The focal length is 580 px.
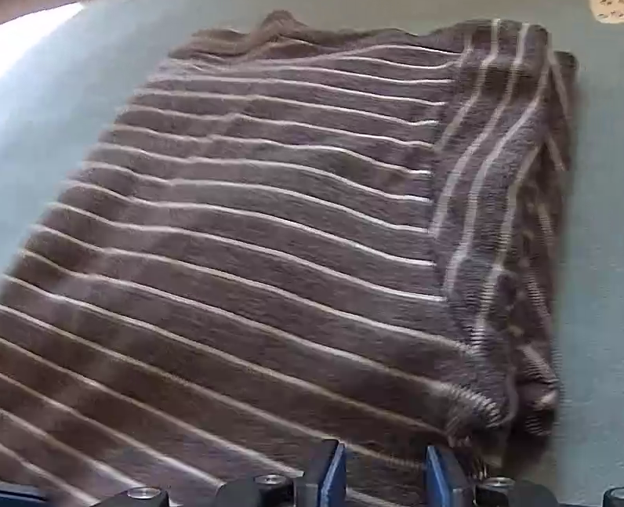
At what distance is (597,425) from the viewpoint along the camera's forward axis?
176 mm

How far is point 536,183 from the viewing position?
224mm

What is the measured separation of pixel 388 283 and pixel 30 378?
151 millimetres

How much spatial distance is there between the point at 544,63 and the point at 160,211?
0.648 ft

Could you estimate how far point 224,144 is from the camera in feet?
0.921

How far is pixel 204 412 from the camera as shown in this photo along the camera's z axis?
195 mm

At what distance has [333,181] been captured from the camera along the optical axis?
243 millimetres

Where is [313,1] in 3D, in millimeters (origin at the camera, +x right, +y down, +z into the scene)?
(-3, -201, 435)

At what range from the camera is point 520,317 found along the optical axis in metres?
0.184

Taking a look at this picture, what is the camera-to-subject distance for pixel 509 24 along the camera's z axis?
28.2cm

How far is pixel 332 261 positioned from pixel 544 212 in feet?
0.282

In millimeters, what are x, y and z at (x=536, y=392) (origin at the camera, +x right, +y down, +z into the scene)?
(70, 43, 169)

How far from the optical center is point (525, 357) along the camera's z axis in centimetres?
17.4

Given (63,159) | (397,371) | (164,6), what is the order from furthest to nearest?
(164,6), (63,159), (397,371)

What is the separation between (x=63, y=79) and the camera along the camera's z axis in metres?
0.481

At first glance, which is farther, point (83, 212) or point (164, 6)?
point (164, 6)

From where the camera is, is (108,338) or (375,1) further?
(375,1)

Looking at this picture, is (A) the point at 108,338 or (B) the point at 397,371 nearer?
(B) the point at 397,371

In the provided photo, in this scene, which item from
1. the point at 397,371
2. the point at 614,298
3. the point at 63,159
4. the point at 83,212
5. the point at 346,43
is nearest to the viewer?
the point at 397,371

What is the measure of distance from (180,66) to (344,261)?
0.204 m

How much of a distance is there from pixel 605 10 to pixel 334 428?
334 mm

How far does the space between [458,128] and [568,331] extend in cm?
10.0

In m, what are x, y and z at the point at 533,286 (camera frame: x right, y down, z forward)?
(0.077, 0.011, 0.193)
